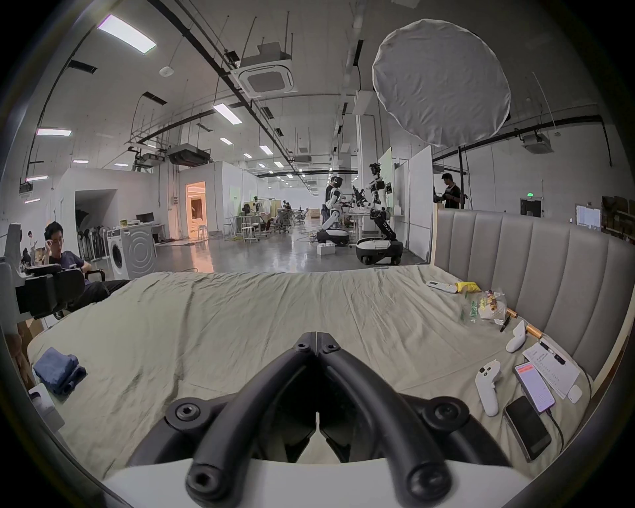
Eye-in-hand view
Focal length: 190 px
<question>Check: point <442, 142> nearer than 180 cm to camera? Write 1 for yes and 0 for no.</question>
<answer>1</answer>
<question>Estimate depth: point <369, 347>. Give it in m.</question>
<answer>0.433 m</answer>
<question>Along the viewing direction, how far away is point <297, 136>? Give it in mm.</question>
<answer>6905 mm</answer>
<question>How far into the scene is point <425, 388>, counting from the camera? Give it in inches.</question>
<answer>11.0 in</answer>
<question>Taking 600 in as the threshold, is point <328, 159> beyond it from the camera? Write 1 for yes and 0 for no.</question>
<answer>0</answer>
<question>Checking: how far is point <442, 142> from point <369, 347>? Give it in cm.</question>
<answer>125.7 cm</answer>
